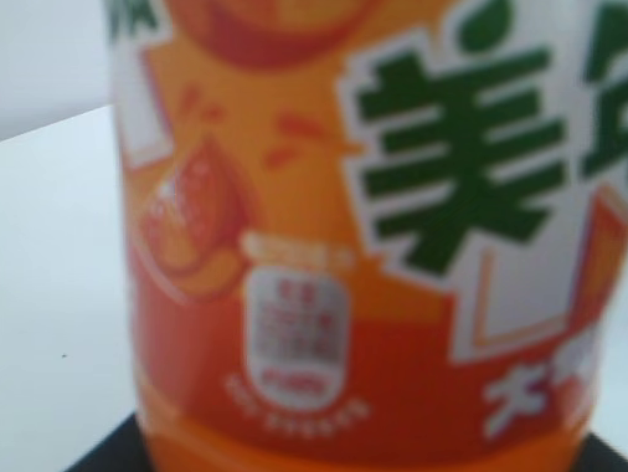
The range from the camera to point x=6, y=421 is 19.7 centimetres.
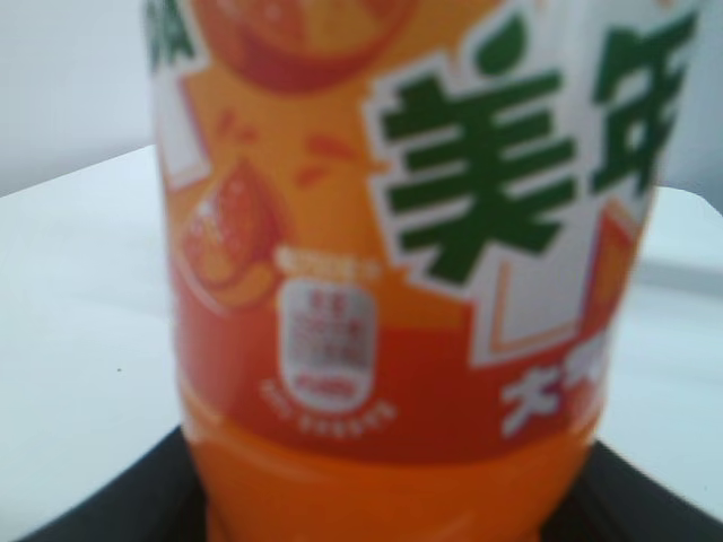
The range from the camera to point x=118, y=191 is 41.2 centimetres.
